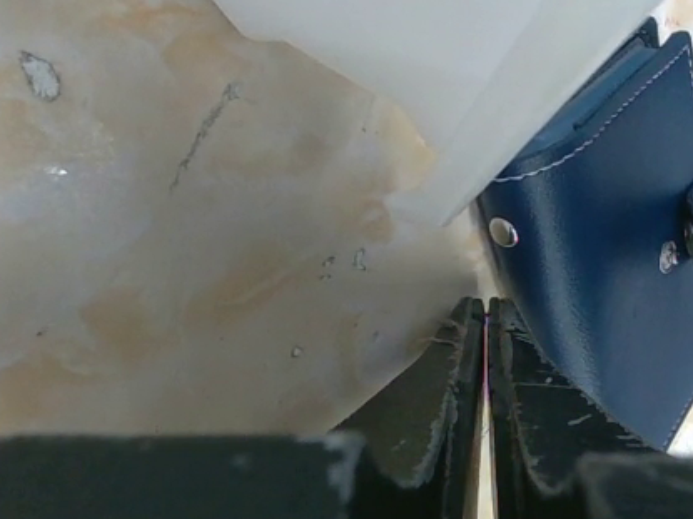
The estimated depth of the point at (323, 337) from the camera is 13.0cm.
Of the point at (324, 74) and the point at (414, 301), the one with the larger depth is the point at (414, 301).
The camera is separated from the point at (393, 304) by 13.8cm.
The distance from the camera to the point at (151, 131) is 10.3cm.
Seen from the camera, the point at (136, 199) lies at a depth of 10.4cm.
